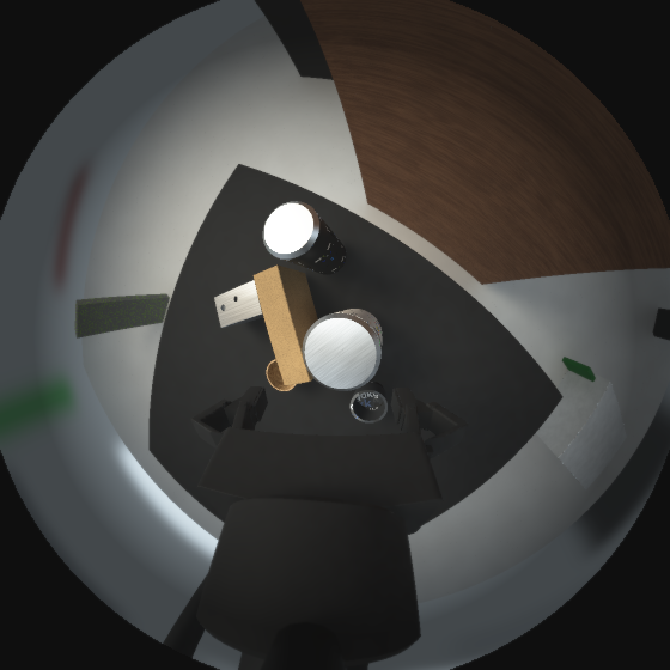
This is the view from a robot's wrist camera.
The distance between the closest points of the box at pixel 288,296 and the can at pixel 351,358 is 0.9 centimeters.
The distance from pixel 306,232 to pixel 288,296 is 8.6 centimeters.
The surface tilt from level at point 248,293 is 0 deg.
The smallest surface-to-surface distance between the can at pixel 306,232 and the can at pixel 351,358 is 5.3 centimeters.
